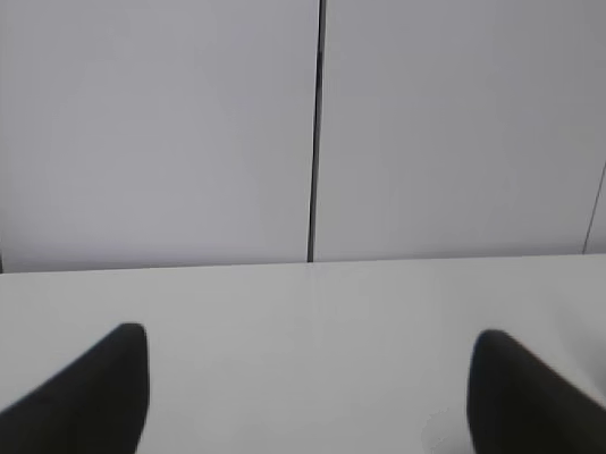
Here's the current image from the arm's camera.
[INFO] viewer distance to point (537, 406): 4 inches.
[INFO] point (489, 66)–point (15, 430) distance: 25 inches.
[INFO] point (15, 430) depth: 3 inches.
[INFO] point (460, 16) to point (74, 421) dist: 24 inches.
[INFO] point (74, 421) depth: 3 inches.
